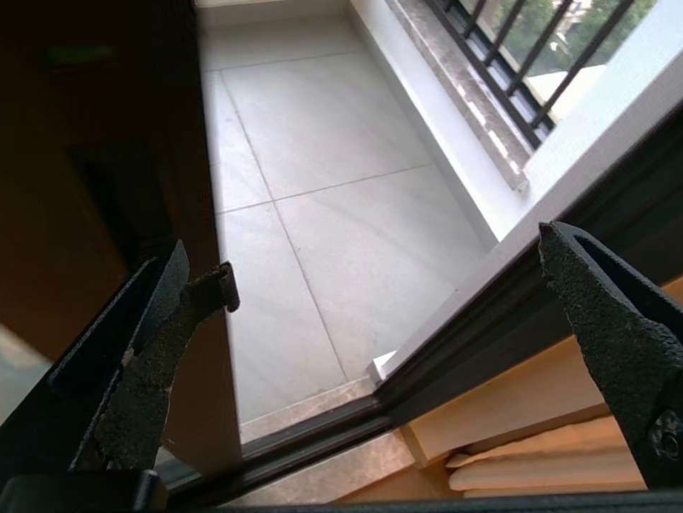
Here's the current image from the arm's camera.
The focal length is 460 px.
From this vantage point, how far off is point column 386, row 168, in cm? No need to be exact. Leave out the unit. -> 165
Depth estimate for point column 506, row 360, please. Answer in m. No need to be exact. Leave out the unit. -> 0.69
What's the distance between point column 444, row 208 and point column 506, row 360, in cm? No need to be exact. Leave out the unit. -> 100
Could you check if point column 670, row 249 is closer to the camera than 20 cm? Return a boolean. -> false
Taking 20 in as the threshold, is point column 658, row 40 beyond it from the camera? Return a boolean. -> true
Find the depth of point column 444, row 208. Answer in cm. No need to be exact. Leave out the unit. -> 162
